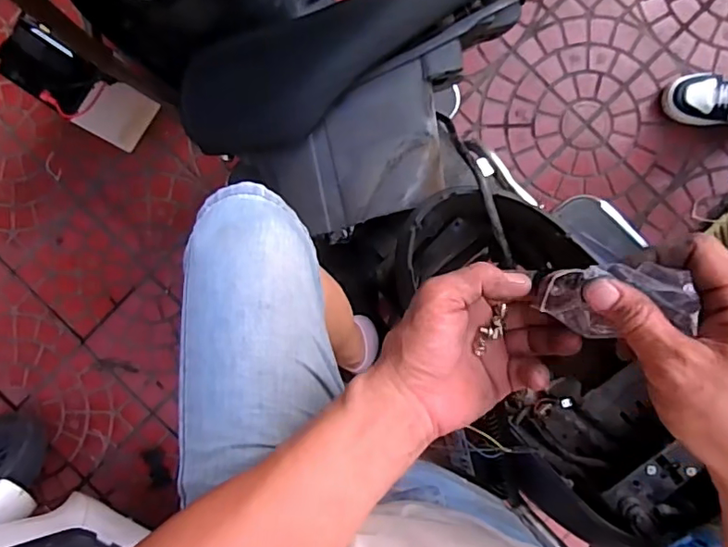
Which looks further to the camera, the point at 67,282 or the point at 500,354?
the point at 67,282

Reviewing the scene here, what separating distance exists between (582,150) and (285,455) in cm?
119.8

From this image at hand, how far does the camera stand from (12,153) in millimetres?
1310

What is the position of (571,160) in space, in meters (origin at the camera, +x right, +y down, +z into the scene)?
(0.482, -0.263, 1.319)

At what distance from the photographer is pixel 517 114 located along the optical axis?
4.319ft

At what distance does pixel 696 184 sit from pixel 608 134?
0.780ft

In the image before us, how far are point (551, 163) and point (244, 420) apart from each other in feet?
3.633

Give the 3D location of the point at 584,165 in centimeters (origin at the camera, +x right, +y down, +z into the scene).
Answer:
(51.1, -25.2, 131.8)

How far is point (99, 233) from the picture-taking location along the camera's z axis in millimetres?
1318

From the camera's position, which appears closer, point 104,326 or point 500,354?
point 500,354

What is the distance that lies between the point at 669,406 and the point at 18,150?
148.4 cm

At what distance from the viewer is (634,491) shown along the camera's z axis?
2.079 ft

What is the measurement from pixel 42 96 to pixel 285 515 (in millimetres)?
981

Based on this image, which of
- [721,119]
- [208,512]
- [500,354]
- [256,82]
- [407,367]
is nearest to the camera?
[208,512]

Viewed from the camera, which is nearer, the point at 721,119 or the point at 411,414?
the point at 411,414

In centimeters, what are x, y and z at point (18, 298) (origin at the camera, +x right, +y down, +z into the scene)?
(-87.4, 6.4, 131.2)

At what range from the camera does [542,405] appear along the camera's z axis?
73.9 centimetres

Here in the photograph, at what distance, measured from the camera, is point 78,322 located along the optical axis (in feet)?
4.321

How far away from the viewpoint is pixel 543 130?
51.84 inches

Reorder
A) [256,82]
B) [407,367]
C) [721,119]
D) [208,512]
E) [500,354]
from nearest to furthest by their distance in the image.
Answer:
[208,512], [407,367], [500,354], [256,82], [721,119]

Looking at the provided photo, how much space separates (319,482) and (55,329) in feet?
4.065

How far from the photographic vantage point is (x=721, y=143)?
133.8 centimetres

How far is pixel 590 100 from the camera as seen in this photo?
4.317ft
